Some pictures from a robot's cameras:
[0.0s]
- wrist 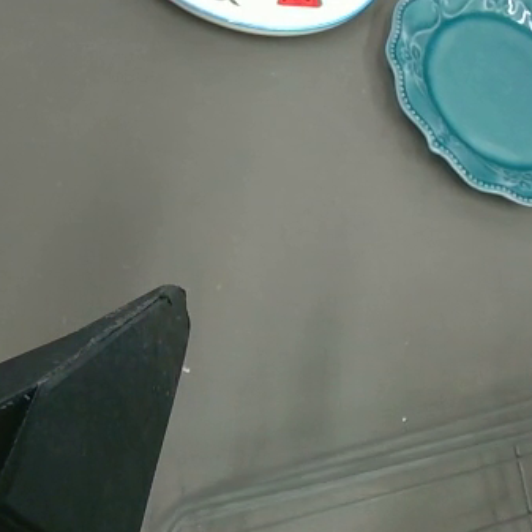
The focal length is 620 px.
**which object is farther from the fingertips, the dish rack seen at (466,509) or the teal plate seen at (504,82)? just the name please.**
the teal plate

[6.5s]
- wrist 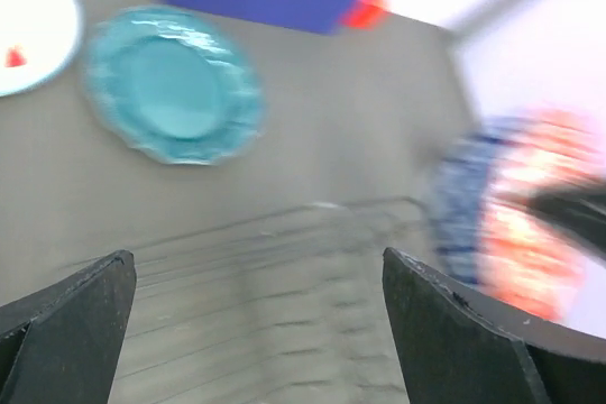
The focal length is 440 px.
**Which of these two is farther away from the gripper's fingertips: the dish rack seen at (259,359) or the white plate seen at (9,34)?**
the white plate

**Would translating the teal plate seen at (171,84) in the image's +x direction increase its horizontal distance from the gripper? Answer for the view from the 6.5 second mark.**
no

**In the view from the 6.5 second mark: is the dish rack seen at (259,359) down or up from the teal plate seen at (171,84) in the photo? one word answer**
down

